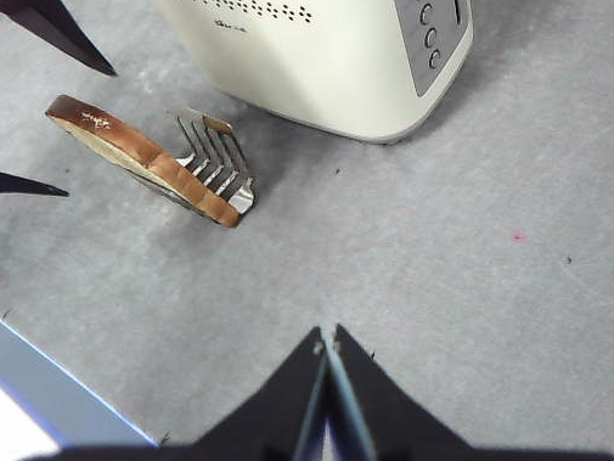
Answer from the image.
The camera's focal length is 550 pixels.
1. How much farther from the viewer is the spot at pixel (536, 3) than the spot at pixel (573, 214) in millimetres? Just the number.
105
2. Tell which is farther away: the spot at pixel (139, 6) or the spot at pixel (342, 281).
spot at pixel (139, 6)
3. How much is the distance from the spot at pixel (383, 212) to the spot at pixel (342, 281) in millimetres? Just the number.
65
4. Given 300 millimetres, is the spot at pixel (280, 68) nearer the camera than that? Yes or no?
no
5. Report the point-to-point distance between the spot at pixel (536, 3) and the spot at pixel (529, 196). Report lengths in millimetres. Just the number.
201
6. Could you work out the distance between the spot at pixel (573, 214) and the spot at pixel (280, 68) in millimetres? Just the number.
238
